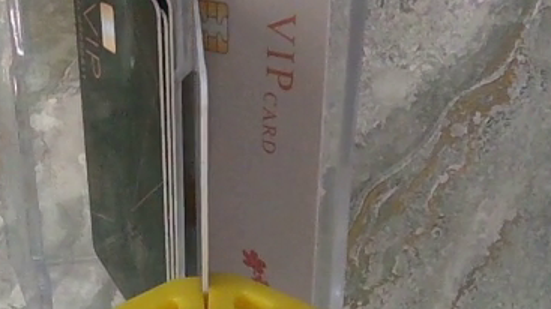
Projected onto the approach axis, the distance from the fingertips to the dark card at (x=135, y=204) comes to 42 mm.
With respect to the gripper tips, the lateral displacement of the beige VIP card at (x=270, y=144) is 16 mm right.
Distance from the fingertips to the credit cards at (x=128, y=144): 49 mm.
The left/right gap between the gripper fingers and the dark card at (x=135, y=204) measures 14 mm left.
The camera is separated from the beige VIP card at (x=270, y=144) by 123 mm.
